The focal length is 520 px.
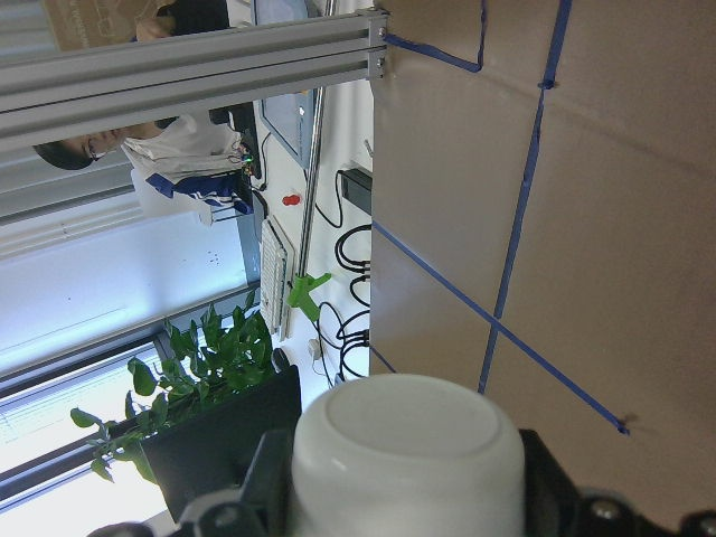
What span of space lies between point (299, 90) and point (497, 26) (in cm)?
19.7

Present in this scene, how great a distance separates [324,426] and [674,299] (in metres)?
0.343

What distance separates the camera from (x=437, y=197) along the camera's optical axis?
56.9 centimetres

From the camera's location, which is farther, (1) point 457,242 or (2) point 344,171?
(2) point 344,171

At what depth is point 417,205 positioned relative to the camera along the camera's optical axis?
607 mm

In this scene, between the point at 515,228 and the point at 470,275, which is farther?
the point at 470,275

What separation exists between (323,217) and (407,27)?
53.6 centimetres

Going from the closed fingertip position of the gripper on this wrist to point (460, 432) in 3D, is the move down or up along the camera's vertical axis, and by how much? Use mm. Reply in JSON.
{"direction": "up", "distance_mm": 19}

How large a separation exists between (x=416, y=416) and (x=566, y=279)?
365 mm

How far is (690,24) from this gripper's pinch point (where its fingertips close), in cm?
31.0

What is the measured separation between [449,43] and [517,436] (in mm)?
432

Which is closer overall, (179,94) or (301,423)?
(301,423)

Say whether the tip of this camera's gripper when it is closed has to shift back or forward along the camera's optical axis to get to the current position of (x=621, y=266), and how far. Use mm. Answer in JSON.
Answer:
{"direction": "forward", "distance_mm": 242}

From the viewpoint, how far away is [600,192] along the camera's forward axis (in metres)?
0.397

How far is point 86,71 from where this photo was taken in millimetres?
411

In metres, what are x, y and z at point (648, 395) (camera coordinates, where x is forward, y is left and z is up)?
(0.421, -0.234, -0.103)

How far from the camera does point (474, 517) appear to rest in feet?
0.360

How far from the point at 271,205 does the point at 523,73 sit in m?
0.914

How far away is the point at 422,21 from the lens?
0.497m

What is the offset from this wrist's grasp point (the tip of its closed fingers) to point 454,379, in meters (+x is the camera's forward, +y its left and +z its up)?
(0.507, -0.109, -0.085)

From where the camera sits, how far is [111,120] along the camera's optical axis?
1.433 feet

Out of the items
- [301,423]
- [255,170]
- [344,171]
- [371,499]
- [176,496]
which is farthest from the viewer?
[255,170]

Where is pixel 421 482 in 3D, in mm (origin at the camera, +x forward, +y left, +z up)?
(108, -13, -45)

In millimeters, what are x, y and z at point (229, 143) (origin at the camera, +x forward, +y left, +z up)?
(1546, 387, 371)

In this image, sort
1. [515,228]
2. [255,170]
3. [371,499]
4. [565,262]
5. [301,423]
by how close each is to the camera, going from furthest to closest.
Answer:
[255,170], [515,228], [565,262], [301,423], [371,499]

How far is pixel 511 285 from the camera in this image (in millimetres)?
516

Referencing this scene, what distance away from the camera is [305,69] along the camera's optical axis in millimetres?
510
